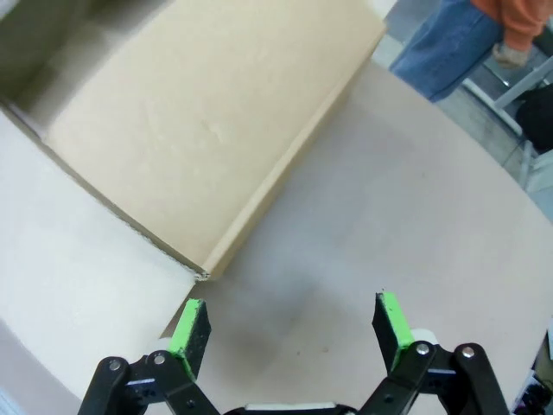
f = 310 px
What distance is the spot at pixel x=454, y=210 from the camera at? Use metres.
I'd say 0.31 m.
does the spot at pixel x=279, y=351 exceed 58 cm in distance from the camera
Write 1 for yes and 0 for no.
0
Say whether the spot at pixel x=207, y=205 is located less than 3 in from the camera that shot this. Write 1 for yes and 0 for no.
0
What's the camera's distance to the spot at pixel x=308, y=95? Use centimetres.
The depth is 19 cm.
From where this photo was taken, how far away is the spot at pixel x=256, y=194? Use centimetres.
18 cm from the camera.
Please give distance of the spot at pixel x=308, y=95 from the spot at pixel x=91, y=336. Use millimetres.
Best guess: 212 mm.
